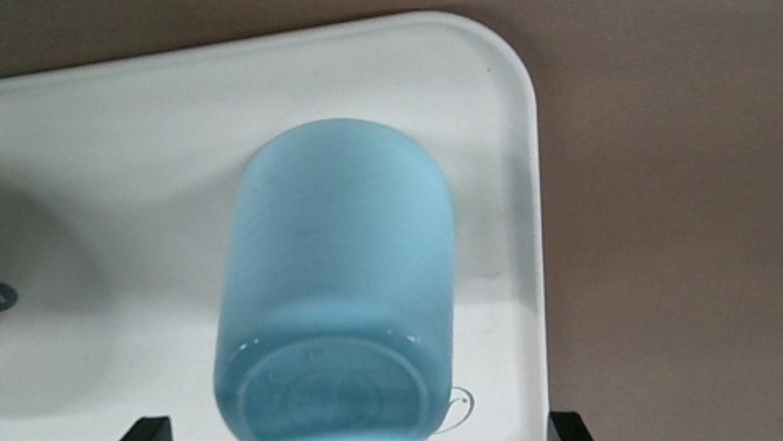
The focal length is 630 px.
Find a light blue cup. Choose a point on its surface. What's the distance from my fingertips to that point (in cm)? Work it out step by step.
Where the fingertips would meet: at (363, 426), depth ≈ 16.4 cm
Light blue cup: at (335, 343), depth ≈ 13.5 cm
Forward = object depth − fingertip depth = 13.5 − 16.4 = -2.9 cm
Right of the fingertips ≈ -0.4 cm
Down from the fingertips ≈ -2.9 cm
Distance = √(forward² + right² + down²) = √((-2.9)² + (-0.4)² + (-2.9)²) = 4.1 cm
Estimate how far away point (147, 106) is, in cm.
20.1
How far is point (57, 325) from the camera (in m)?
0.238
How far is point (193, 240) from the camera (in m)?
0.225
